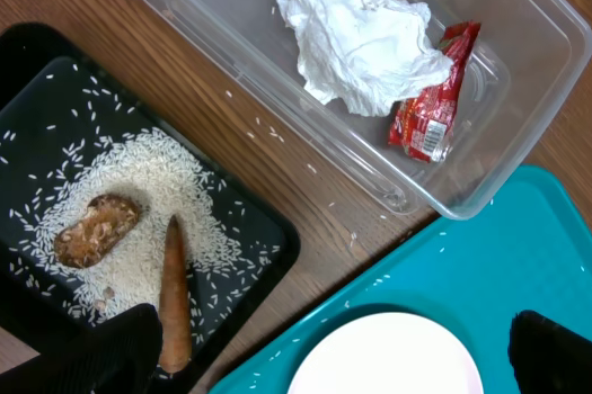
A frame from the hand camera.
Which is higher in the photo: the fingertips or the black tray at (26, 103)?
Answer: The black tray at (26, 103) is higher in the photo.
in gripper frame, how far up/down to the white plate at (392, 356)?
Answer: It's 0.211 m down in the gripper's frame.
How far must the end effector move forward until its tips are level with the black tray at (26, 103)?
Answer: The black tray at (26, 103): 0.224 m.
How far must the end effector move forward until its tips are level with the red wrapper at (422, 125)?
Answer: The red wrapper at (422, 125): 0.258 m.
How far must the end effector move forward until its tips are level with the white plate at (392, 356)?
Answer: The white plate at (392, 356): 0.169 m.
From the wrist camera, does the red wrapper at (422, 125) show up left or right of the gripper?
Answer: The answer is right.
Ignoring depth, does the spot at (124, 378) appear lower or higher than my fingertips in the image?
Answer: The spot at (124, 378) is lower in the image.
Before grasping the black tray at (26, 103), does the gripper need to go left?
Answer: yes
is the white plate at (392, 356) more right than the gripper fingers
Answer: yes
